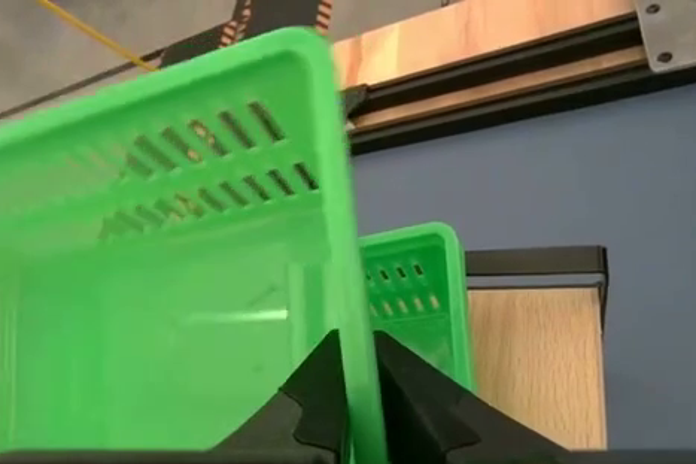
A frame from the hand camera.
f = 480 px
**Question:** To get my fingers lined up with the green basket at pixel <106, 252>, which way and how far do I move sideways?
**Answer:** Left: 10 cm.

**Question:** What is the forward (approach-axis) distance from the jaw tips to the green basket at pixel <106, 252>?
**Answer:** Around 9 cm.

